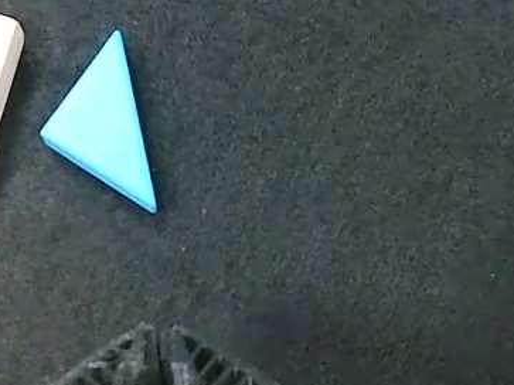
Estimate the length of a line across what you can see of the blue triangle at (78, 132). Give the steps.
Physical size ≈ 2.4 cm
Opposite edges: (42, 140), (138, 121)
Apparent size = √((138 - 42)² + (140 - 121)²) = 98 px
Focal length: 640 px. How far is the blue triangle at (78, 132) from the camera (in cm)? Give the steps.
Distance = focal length × physical size / apparent size = 640 × 2.4 / 98 = 15.7 cm
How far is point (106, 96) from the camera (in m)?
0.16
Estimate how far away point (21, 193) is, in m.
0.16
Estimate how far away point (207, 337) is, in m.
0.16
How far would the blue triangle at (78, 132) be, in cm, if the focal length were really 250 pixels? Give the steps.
Distance = focal length × physical size / apparent size = 250 × 2.4 / 98 = 6.1 cm
